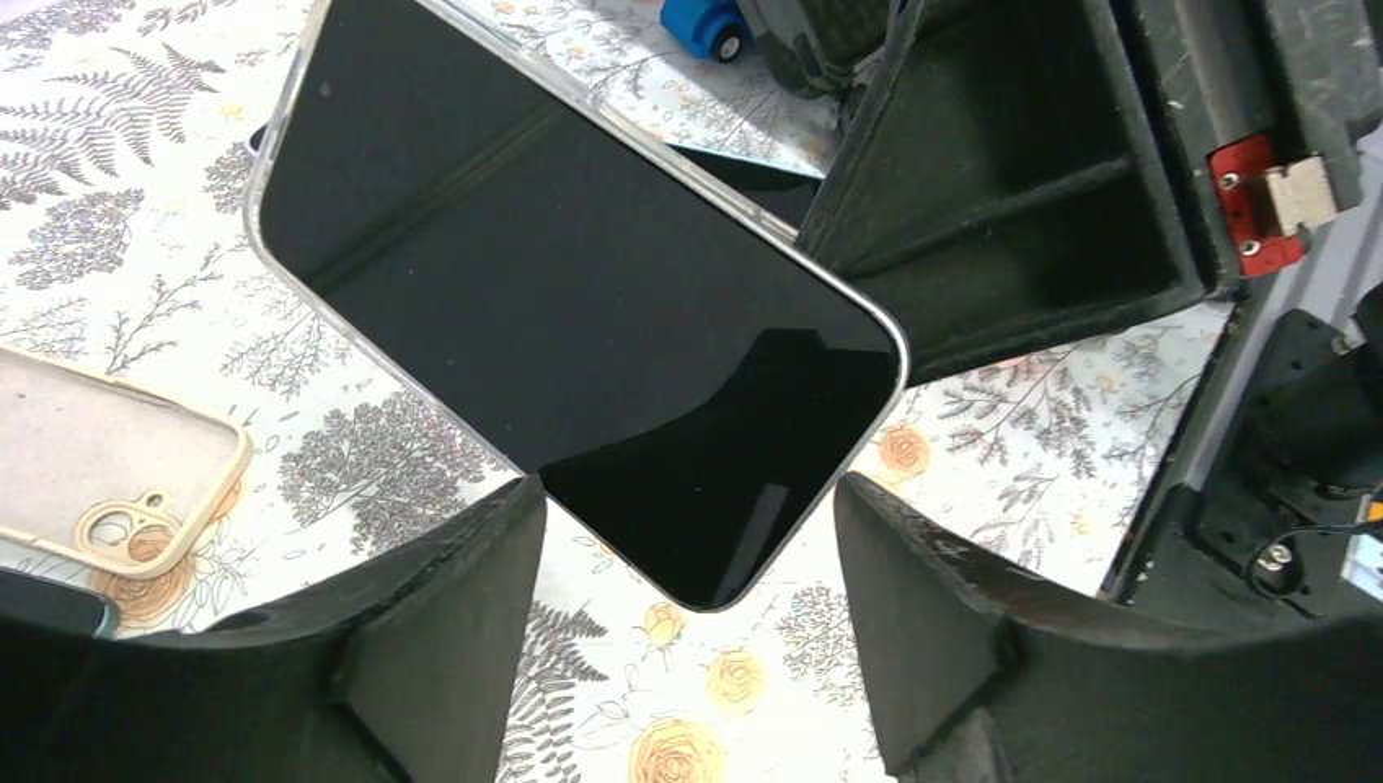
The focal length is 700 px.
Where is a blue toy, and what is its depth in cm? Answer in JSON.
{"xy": [708, 36], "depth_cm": 47.7}
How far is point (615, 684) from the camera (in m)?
0.295
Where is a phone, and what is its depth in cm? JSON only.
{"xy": [535, 261], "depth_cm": 14.2}
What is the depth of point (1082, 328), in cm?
11.4
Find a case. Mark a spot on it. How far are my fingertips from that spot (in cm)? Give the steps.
Where the fingertips would meet: pixel (684, 487), depth ≈ 14.9 cm
Case: pixel (123, 464), depth ≈ 30.8 cm
Forward = object depth - fingertip depth = 30.8 - 14.9 = 15.9 cm
Right of the fingertips ≈ -25.2 cm
Down from the fingertips ≈ 1.0 cm
Total distance = √(forward² + right² + down²) = √(15.9² + (-25.2)² + 1.0²) = 29.8 cm
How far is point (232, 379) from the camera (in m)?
0.339
